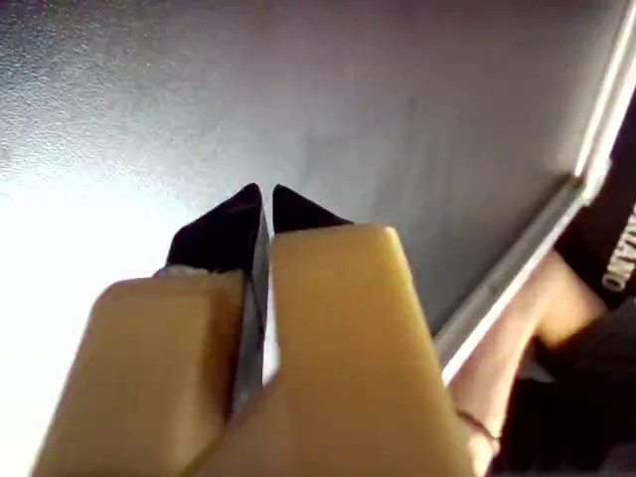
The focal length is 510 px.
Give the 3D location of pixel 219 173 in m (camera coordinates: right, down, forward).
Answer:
(-0.048, -0.039, 0.230)

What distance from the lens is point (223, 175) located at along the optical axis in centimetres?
23.2

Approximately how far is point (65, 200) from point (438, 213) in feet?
0.80

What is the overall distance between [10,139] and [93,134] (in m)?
0.03

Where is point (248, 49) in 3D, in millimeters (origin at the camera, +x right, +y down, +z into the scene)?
(-31, -87, 209)

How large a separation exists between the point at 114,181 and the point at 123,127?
0.02 metres

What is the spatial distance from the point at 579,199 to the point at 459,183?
0.723 feet

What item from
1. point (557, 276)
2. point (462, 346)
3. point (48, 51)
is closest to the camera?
point (48, 51)

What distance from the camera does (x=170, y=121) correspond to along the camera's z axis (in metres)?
0.20

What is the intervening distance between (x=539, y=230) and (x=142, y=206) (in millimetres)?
392

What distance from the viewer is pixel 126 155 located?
0.655 feet

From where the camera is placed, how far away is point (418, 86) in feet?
0.92

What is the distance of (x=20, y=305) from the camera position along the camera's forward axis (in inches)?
8.00

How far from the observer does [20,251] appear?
0.632ft

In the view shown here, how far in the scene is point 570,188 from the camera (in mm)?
502

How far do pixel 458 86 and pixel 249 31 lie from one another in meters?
0.15

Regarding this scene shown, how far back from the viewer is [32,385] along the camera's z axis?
0.738 ft

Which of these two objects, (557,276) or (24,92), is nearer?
(24,92)

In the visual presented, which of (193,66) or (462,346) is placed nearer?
(193,66)

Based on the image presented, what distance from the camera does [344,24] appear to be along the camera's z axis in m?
0.23

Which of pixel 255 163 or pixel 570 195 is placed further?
pixel 570 195

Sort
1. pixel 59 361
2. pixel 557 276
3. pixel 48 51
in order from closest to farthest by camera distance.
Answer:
pixel 48 51
pixel 59 361
pixel 557 276

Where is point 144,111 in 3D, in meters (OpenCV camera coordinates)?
(-0.070, -0.057, 0.195)
